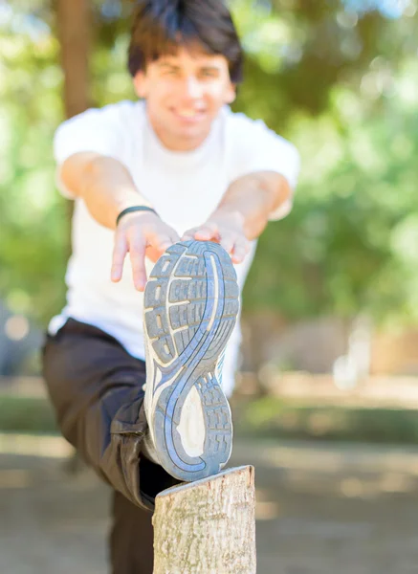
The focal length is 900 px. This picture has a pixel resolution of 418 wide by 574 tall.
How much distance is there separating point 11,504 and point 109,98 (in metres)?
4.08

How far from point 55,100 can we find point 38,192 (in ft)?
12.3

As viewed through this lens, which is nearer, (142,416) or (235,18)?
(142,416)

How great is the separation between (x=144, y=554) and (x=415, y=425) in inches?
411

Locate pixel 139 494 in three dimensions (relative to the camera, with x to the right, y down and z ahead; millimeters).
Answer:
(-155, 459, 1999)

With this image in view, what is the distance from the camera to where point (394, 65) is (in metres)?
8.69

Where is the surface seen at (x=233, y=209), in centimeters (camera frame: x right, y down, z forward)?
(6, -20, 233)

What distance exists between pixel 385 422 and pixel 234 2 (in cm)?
693

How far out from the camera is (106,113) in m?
2.71

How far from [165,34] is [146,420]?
1.09m

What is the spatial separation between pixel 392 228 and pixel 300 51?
397 centimetres

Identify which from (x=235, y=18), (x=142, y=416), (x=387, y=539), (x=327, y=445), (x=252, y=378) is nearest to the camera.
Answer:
(x=142, y=416)

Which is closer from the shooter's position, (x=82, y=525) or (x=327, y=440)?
(x=82, y=525)

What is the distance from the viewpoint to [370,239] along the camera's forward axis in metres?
12.1

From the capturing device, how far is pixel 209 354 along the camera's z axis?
5.86 ft

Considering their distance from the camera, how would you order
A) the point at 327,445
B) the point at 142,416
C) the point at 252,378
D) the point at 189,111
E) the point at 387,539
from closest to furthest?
1. the point at 142,416
2. the point at 189,111
3. the point at 387,539
4. the point at 327,445
5. the point at 252,378

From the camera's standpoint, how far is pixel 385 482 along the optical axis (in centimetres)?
840

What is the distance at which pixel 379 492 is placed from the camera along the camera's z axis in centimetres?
791

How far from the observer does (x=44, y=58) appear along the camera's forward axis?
8.95 metres

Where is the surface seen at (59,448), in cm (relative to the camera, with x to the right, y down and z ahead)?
(-186, 201, 1126)

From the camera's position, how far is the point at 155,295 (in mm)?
1787

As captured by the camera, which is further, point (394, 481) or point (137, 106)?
point (394, 481)

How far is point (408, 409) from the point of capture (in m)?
14.1
